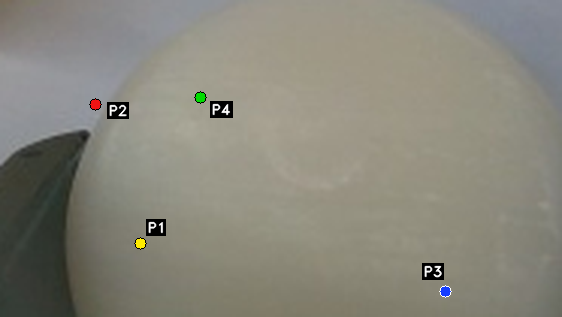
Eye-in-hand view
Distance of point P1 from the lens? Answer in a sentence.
Measured from the camera, point P1 is 7.5 cm away.
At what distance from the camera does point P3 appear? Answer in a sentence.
The distance from the camera to point P3 is 7.1 cm.
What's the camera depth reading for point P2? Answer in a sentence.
Looking through the camera, point P2 is about 17.2 cm away.
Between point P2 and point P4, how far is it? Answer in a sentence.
Taking depth into account, point P4 and point P2 are 10.3 cm apart.
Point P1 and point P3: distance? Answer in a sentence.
The distance separating point P1 and point P3 is roughly 3.4 cm.
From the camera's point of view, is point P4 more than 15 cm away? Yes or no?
no
